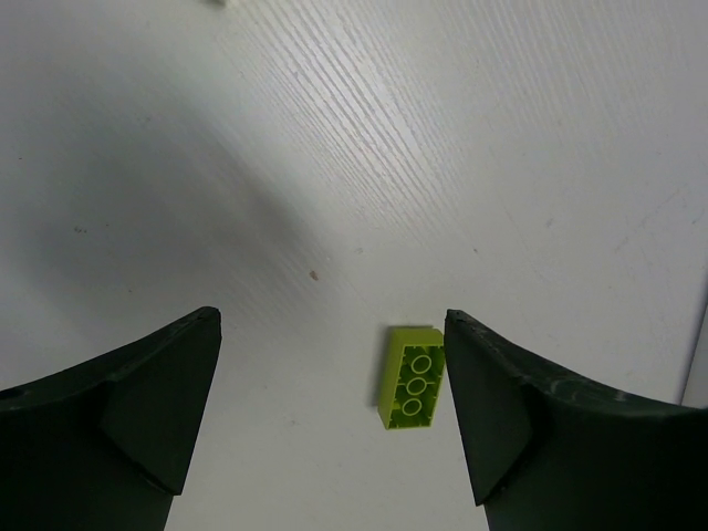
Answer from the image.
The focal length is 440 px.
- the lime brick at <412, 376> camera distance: 27.1 cm.
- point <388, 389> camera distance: 27.6 cm.
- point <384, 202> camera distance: 24.4 cm.
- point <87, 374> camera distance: 8.7 cm.
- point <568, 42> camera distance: 23.4 cm.
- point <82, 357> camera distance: 23.7 cm.
